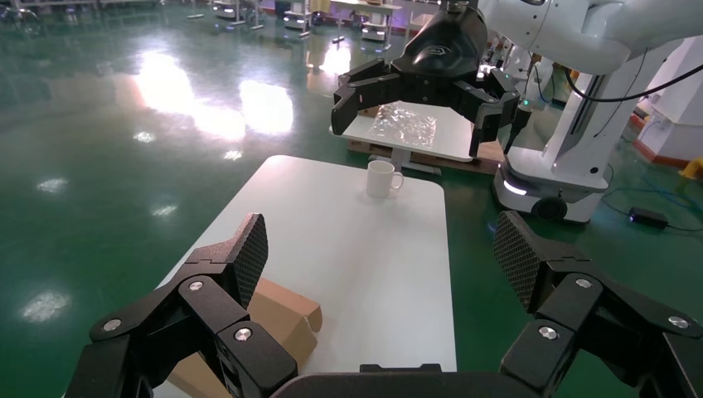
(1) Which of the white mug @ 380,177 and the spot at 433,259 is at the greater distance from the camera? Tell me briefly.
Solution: It's the white mug @ 380,177.
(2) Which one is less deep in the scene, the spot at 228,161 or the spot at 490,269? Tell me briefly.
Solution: Should be the spot at 490,269.
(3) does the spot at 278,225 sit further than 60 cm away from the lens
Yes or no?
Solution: Yes
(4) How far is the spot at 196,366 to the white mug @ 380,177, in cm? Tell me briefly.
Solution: ~67.5 cm
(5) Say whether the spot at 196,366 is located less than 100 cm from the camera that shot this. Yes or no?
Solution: Yes
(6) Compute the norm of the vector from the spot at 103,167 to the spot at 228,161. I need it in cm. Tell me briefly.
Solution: Looks like 37.2 cm.
